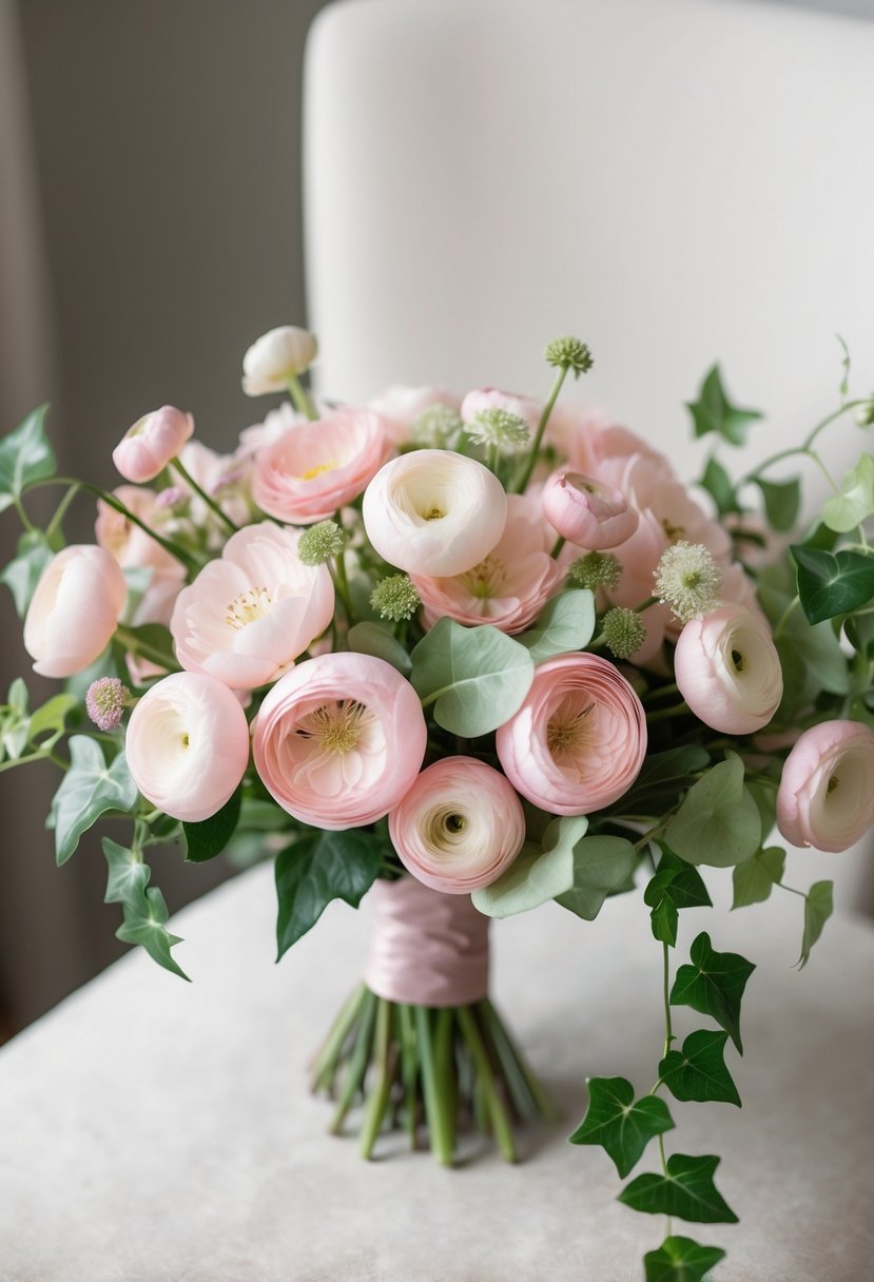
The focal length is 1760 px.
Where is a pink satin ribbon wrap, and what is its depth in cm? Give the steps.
Pixel: (426, 947)
Edges: (372, 889), (477, 1001)
Apparent span = sqrt((477 - 372)^2 + (1001 - 889)^2) = 154 px
Physical span ≈ 6.1 cm
Distance = focal length * physical span / apparent span = 1760 * 6.1 / 154 = 69.7 cm
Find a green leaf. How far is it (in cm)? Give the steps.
Pixel: (321, 878)
Edges: (277, 960), (366, 832)
Apparent span = sqrt((366 - 277)^2 + (960 - 832)^2) = 156 px
Physical span ≈ 5.4 cm
Distance = focal length * physical span / apparent span = 1760 * 5.4 / 156 = 60.9 cm
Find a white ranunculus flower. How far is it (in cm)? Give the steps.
Pixel: (434, 511)
Edges: (363, 511), (505, 513)
Apparent span = sqrt((505 - 363)^2 + (513 - 511)^2) = 142 px
Physical span ≈ 4.7 cm
Distance = focal length * physical span / apparent span = 1760 * 4.7 / 142 = 58.3 cm
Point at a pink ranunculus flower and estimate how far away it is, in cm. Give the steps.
Pixel: (340, 740)
Edges: (295, 817), (386, 663)
Apparent span = sqrt((386 - 295)^2 + (817 - 663)^2) = 179 px
Physical span ≈ 5.8 cm
Distance = focal length * physical span / apparent span = 1760 * 5.8 / 179 = 57.0 cm
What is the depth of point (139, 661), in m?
0.674
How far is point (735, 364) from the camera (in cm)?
90.9
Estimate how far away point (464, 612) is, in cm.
60.3
